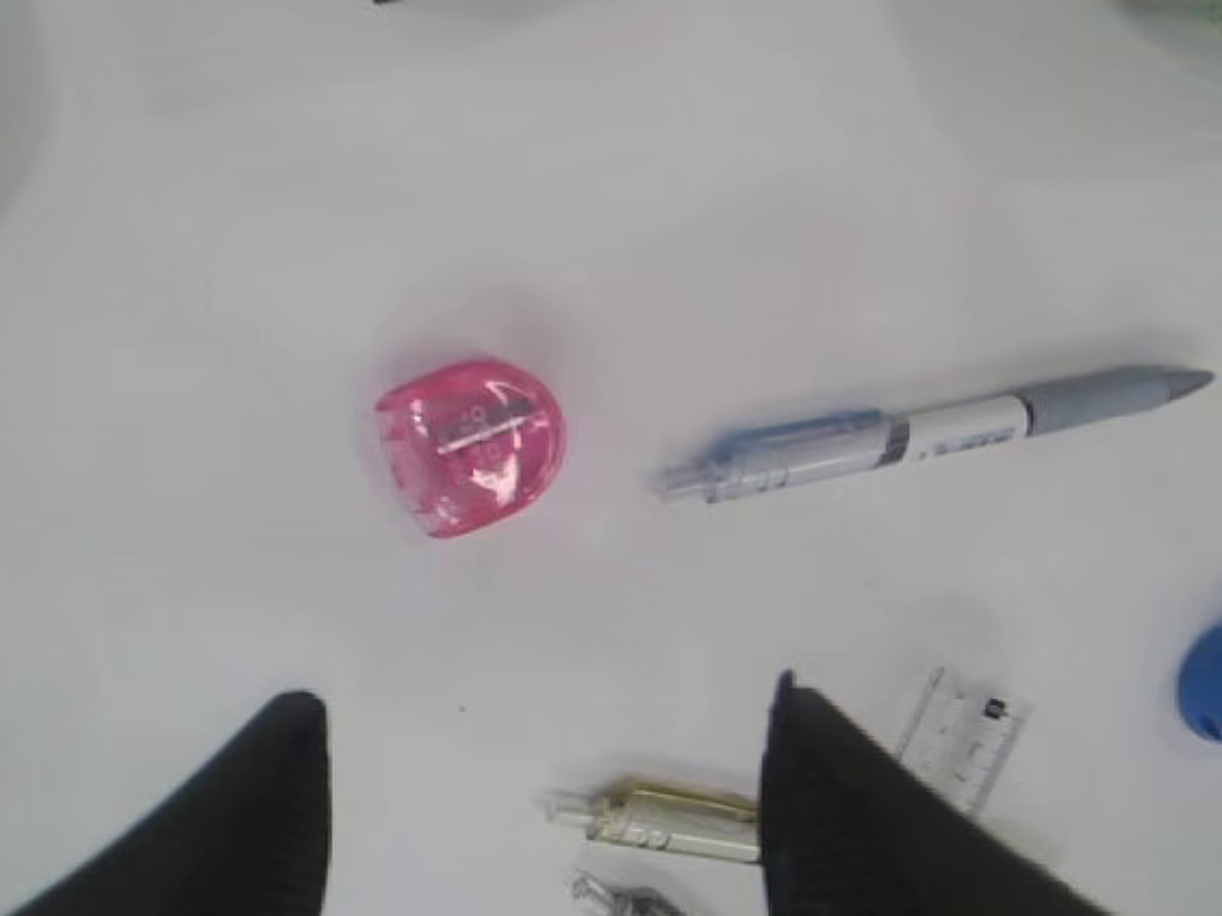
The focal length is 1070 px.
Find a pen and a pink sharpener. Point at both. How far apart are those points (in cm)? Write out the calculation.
Pen: pixel (843, 443), depth ≈ 25.9 cm
Pink sharpener: pixel (472, 435), depth ≈ 23.6 cm
Difference in the image plane ≈ 8.8 cm
Depth difference = 25.9 − 23.6 = 2.3 cm
Total distance = √(difference in the image plane² + depth difference²) = √(8.8² + 2.3²) = 9.1 cm
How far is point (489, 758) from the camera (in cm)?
26.4
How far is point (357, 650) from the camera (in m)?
0.255
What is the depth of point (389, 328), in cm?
24.5
